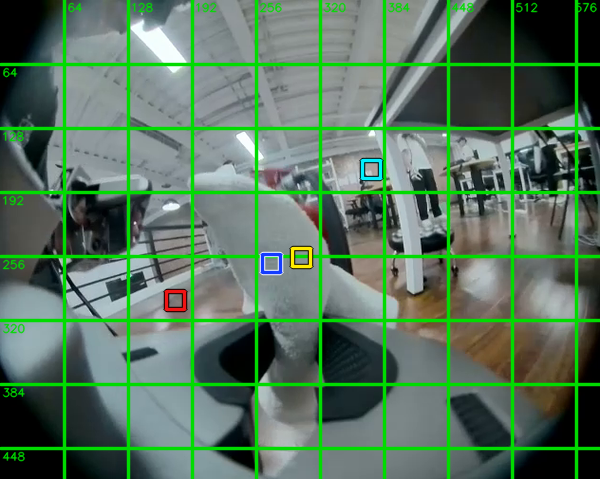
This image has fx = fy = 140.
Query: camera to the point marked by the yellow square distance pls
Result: 6.7 centimeters
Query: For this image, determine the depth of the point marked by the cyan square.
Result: 389.3 centimeters
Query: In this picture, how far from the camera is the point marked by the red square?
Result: 105.7 centimeters
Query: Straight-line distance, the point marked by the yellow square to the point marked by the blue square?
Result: 1.5 centimeters
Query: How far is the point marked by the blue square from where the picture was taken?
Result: 6.6 centimeters
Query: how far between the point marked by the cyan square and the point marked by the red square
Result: 521.0 centimeters
